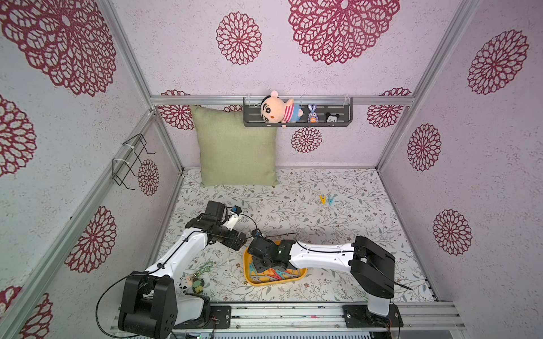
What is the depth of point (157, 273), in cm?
44.4
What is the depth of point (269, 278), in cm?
83.8
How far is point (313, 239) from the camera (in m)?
0.963
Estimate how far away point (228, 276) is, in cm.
85.3
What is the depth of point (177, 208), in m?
1.068
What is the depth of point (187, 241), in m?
0.543
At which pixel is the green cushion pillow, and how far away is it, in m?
(238, 148), 1.000 m
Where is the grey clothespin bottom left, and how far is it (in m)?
(255, 277), 0.836 m
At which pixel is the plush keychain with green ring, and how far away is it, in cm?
(193, 280), 82.5 cm
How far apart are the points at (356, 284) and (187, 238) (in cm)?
67.1
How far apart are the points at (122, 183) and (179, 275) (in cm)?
46.0
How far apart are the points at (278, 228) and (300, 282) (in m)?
0.256
